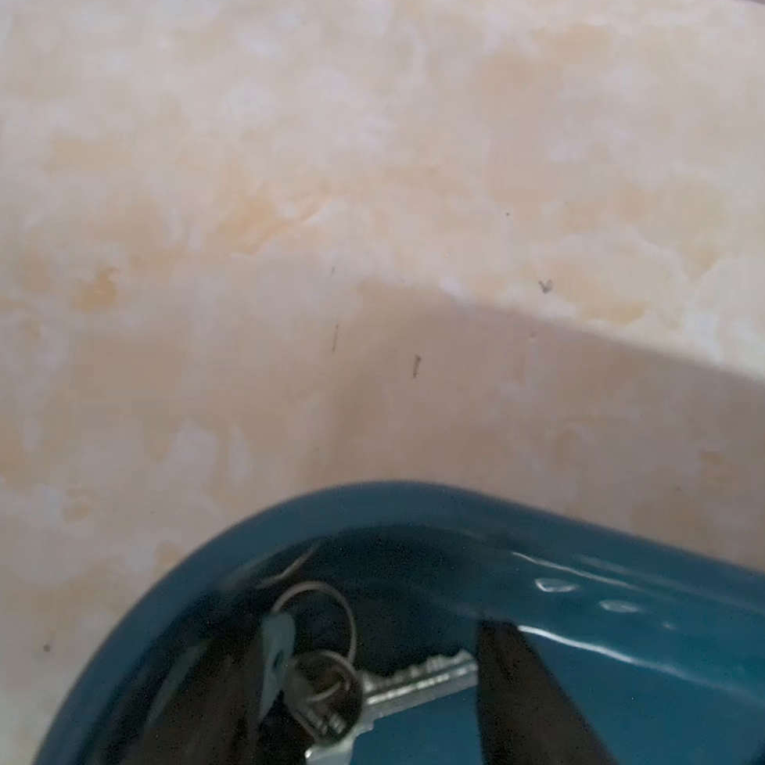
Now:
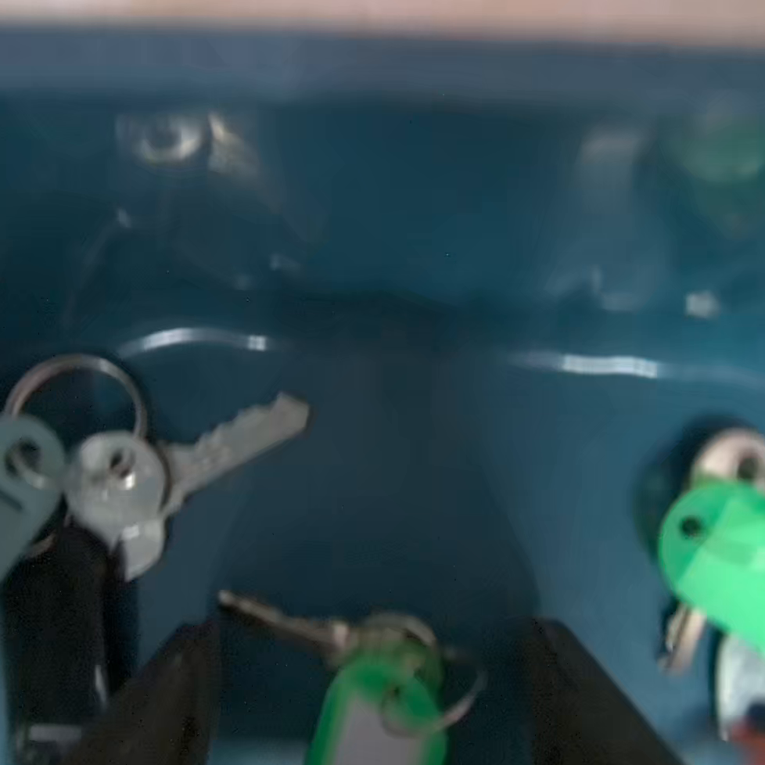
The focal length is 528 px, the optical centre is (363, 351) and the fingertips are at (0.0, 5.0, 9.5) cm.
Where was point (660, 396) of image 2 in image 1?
[746, 714]
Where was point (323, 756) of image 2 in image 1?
out of view
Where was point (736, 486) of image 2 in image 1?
out of view
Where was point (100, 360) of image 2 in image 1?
[335, 591]
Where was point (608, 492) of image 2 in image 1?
out of view
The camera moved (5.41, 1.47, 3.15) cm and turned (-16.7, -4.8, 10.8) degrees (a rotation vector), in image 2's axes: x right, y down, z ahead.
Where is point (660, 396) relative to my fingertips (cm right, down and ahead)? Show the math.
In image 1: (746, 714)
Lens distortion: small
With the camera's turn undone = (746, 714) rotated by (16.7, 4.8, -10.8) degrees = (809, 464)
Shift in x = 809 - 660 = 149 px
Pixels from centre = 809 - 363 = 446 px
Depth = (focal length × move right - pixels from centre × move ahead) / shift = (528 × 5.41 - 446 × 3.15) / 149 = (2856.48 - 1404.9) / 149 = 1451.58 / 149 = 9.7 cm
Right of the camera = (x - centre x) × depth / focal length = (660 - 363) × 9.7 / 528 = 5.5 cm
Down from the camera = (y - centre y) × depth / focal length = (396 - 351) × 9.7 / 528 = 0.8 cm
From the fingertips = (right, down, depth) - fingertips = (5.5, 0.8, 9.7) - (0.0, 5.0, 9.5) = (5.5, -4.2, 0.2) cm
Is that point where the fingertips would close? no
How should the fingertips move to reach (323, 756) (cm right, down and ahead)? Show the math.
In image 1: out of view, so can't triangulate
Estimated depth ≈ 8.6 cm
Right of the camera ≈ -0.7 cm
Down from the camera ≈ 6.2 cm
From the fingertips = (right, down, depth) - fingertips = (-0.7, 6.2, 8.6) - (0.0, 5.0, 9.5) = (-0.7, 1.2, -0.9) cm
Is that point where the fingertips would close? yes
